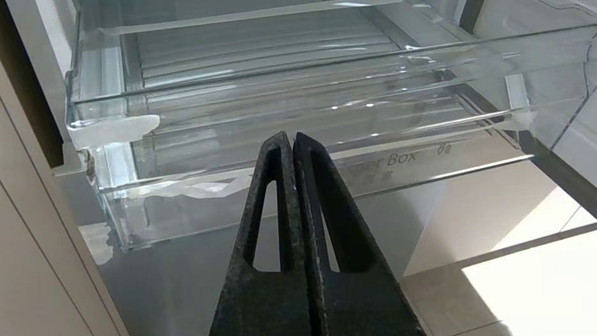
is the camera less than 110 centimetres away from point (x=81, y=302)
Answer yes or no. yes
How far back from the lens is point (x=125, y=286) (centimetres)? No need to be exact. approximately 63 centimetres
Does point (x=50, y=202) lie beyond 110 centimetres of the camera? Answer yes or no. no
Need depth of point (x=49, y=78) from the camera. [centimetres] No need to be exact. approximately 43 centimetres
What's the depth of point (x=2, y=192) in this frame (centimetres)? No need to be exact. approximately 52 centimetres
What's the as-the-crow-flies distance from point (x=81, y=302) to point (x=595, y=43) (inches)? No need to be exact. approximately 33 inches
